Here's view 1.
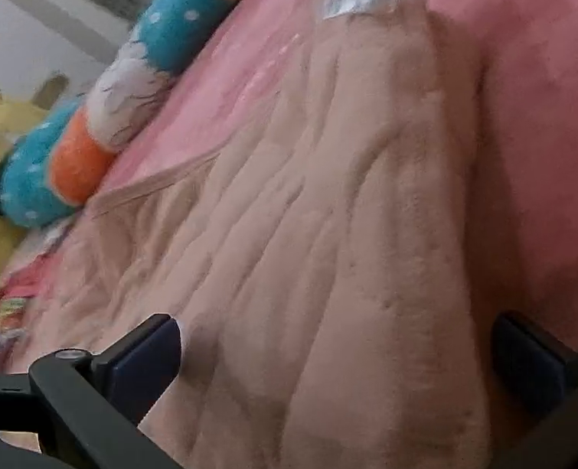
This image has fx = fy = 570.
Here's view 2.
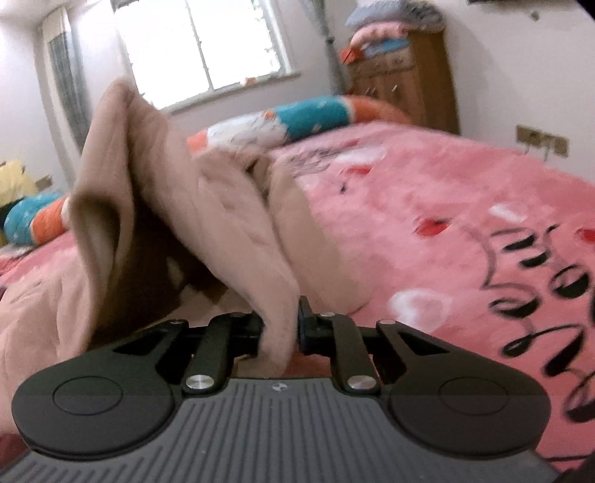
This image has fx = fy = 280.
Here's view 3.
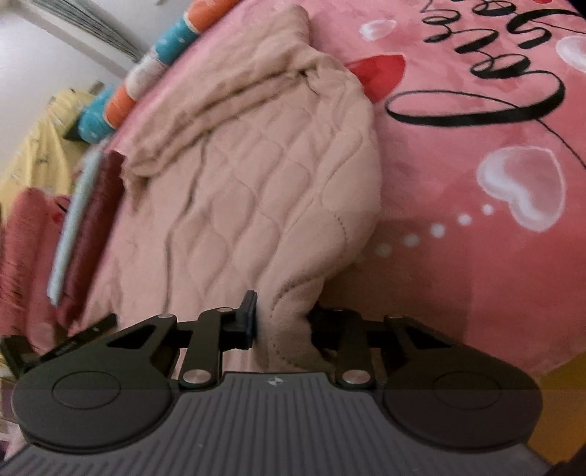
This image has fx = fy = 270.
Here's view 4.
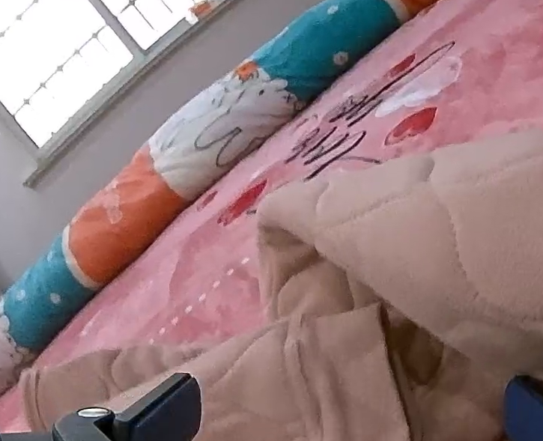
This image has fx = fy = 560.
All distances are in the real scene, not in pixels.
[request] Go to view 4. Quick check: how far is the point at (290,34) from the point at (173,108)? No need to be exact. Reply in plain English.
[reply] The point at (290,34) and the point at (173,108) sit about 1343 millimetres from each other.
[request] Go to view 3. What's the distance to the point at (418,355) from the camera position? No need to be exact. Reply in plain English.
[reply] The depth of the point at (418,355) is 61 millimetres.
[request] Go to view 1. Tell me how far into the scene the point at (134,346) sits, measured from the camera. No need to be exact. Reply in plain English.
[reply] The distance between the lens and the point at (134,346) is 113 millimetres.
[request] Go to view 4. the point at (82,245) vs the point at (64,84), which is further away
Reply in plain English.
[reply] For the point at (82,245) versus the point at (64,84), the deeper object is the point at (64,84).
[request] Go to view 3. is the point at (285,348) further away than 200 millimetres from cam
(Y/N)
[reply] N
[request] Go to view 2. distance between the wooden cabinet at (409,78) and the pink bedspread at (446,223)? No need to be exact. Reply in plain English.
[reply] A string stretched from the wooden cabinet at (409,78) to the pink bedspread at (446,223) would measure 1297 millimetres.
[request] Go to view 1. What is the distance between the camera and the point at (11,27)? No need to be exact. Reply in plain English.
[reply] Seen from the camera, the point at (11,27) lies at a depth of 2215 millimetres.
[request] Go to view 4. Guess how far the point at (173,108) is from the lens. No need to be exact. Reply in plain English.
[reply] The estimated depth of the point at (173,108) from the camera is 2197 millimetres.
